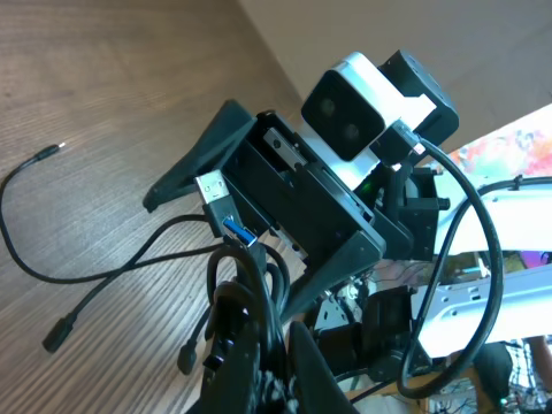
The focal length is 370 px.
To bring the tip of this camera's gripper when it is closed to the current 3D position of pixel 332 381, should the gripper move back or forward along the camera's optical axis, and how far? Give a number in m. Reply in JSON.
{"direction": "back", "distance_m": 0.032}

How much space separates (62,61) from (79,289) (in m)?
0.239

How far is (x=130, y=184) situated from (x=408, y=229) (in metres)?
0.276

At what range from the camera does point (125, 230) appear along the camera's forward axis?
362 millimetres

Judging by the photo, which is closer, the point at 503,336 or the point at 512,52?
the point at 503,336

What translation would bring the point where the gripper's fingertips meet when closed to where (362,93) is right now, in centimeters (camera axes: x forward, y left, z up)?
(8.5, -4.3, 8.9)

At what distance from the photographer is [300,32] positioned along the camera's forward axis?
2.662 feet

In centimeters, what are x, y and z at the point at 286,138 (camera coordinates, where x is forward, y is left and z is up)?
(22.6, -0.7, 4.1)

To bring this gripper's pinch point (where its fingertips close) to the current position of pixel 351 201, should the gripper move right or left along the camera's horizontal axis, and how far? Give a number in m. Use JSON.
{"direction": "right", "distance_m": 0.044}

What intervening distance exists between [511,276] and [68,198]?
0.426 metres

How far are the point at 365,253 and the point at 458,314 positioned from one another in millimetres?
232

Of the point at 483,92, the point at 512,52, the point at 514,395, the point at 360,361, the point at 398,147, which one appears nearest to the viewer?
the point at 398,147

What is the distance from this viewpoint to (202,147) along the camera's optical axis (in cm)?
19.0

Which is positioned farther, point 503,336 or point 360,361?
point 360,361

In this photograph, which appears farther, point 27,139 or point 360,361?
point 360,361

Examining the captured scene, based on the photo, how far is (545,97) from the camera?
72.3 centimetres

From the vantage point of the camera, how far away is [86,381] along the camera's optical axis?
28.1 centimetres

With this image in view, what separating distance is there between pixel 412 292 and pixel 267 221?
0.859 ft

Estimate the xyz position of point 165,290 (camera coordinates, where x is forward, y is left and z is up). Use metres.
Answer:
(0.369, 0.110, -0.083)

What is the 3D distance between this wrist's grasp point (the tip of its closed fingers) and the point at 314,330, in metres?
0.428

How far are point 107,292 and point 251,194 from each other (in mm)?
180

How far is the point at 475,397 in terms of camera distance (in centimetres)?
165.5

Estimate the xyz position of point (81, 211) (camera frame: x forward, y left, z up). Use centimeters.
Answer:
(33.3, 17.5, -0.4)

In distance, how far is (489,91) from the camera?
2.461ft

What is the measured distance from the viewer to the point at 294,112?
0.813 meters

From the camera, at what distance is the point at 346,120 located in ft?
0.634

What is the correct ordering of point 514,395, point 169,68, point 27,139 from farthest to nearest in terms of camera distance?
point 514,395 → point 169,68 → point 27,139
